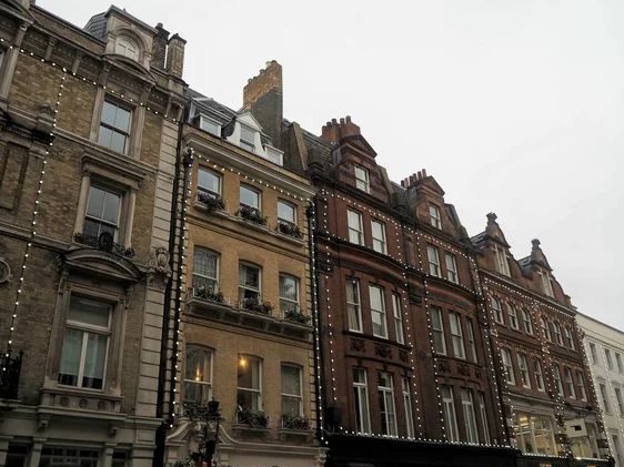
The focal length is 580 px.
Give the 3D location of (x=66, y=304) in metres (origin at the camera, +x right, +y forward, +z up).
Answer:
(-6.67, 15.77, -1.93)

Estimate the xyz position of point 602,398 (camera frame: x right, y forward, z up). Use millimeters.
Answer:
(20373, 40579, -11608)

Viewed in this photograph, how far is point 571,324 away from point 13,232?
37.5 metres

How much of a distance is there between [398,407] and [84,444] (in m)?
13.7

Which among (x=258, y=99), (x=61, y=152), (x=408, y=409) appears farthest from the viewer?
(x=258, y=99)

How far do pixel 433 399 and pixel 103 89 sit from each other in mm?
19047

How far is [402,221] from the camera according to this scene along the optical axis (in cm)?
3001

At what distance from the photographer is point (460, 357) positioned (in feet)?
97.1

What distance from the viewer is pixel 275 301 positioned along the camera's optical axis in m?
21.7

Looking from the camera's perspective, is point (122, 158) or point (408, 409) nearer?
point (122, 158)

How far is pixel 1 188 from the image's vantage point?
51.5ft

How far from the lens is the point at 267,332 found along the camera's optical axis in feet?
67.9

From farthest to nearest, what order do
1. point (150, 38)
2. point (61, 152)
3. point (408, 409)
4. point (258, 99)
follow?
point (258, 99) → point (408, 409) → point (150, 38) → point (61, 152)

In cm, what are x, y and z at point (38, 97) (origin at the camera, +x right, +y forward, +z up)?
(-821, 1748, 410)

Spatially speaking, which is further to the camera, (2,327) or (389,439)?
(389,439)

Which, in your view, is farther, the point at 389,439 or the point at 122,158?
the point at 389,439

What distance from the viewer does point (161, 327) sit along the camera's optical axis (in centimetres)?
1761

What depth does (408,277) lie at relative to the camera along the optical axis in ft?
94.1

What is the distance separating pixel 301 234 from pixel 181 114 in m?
6.71

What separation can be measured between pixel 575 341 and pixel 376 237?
69.8ft

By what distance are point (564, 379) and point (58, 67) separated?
1348 inches

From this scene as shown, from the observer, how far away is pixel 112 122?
760 inches

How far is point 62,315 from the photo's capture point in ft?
51.1
